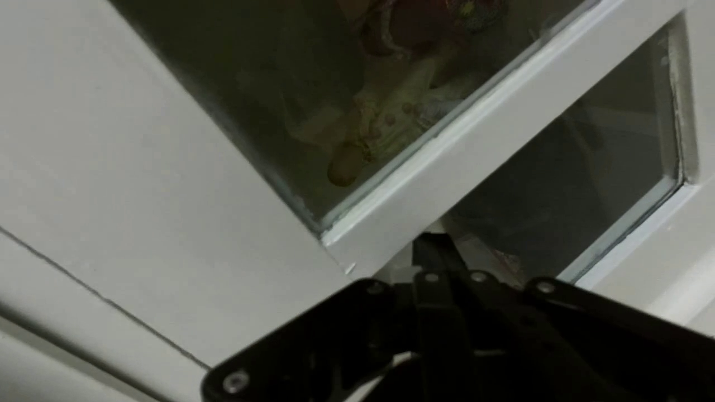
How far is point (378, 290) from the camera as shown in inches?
4.63

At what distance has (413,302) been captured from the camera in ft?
0.398

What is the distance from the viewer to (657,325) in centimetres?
10.2

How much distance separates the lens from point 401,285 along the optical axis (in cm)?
13.2

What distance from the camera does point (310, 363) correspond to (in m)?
0.093
